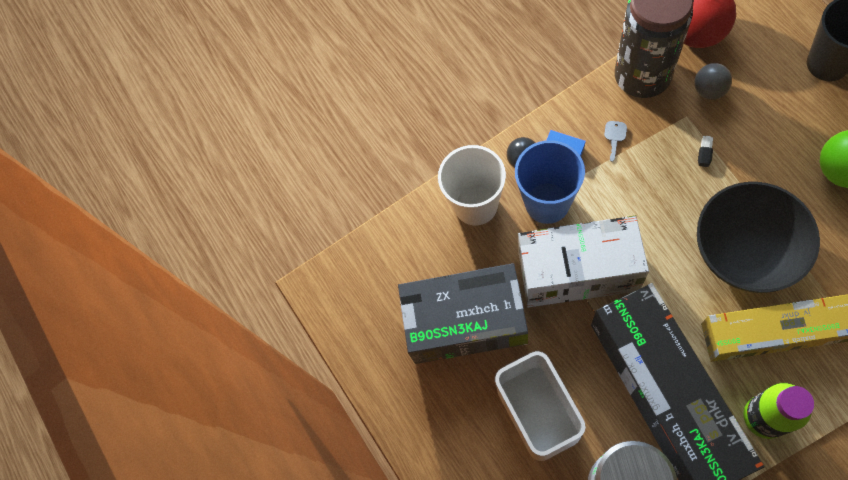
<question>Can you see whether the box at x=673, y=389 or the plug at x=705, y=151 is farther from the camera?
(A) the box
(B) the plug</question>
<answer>(B) the plug</answer>
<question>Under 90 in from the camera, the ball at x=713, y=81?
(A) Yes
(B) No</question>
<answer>(A) Yes</answer>
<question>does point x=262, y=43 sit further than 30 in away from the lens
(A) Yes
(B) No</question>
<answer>(A) Yes</answer>
